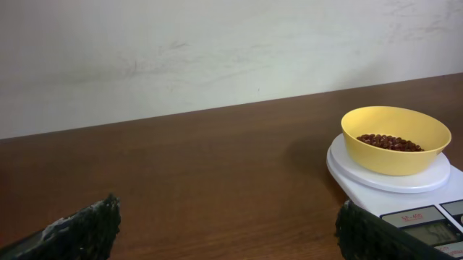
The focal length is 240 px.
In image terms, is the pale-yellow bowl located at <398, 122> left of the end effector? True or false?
false

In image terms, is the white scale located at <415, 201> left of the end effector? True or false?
false

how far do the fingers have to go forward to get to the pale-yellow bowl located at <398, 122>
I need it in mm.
244 millimeters

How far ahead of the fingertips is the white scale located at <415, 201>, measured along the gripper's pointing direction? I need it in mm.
137 millimeters

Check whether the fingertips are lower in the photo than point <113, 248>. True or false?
false

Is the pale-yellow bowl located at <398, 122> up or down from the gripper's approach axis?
down

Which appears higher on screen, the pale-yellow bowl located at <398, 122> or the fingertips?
the pale-yellow bowl located at <398, 122>

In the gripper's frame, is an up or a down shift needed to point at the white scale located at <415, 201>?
down

